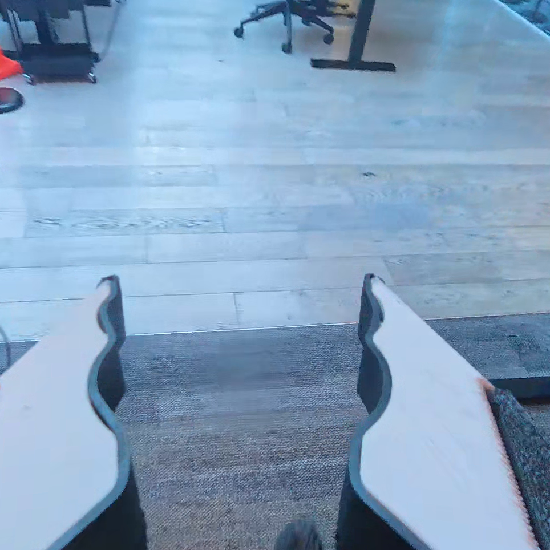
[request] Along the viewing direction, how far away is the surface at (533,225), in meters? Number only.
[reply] 2.131
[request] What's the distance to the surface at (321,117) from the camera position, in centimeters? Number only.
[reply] 267.5
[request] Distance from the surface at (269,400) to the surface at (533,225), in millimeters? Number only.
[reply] 1519
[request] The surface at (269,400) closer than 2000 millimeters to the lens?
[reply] yes
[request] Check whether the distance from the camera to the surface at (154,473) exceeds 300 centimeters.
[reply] no
